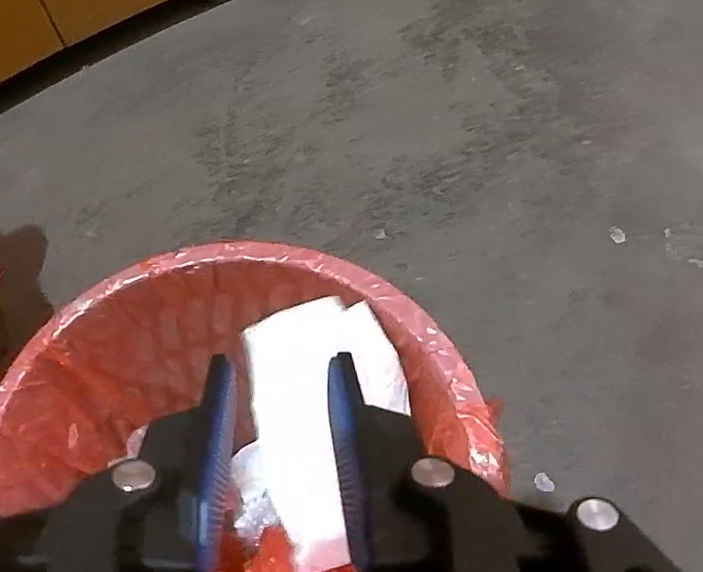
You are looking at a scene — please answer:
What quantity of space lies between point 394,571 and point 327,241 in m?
0.595

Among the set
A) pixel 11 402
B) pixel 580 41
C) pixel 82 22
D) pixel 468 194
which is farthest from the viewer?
pixel 82 22

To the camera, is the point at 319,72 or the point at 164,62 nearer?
the point at 319,72

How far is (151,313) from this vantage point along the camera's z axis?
32.4cm

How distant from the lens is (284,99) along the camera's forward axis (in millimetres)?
815

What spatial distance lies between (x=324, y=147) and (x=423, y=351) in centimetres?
53.7

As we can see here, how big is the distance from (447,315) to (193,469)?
51.7 centimetres

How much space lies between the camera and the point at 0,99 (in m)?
0.956

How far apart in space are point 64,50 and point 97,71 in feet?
0.471

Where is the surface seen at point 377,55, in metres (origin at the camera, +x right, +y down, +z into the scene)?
(0.051, -0.380, 0.851)

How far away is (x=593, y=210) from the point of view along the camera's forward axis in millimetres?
631

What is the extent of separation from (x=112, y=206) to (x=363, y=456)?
0.750 metres

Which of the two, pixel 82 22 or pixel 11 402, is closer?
pixel 11 402

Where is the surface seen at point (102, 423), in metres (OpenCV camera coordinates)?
(-0.163, 0.095, 0.331)

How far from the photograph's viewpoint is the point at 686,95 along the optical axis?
725 mm

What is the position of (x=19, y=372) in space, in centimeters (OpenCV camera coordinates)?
(-19.2, 5.5, 27.5)

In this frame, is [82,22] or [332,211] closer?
[332,211]

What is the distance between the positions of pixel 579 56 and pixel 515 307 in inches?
19.73

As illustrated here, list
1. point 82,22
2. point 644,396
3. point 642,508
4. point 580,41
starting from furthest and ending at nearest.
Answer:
point 82,22 > point 580,41 > point 644,396 > point 642,508

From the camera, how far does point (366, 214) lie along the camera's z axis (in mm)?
672

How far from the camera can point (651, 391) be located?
50.0 cm

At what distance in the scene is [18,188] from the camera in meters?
0.789

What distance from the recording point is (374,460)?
0.294ft
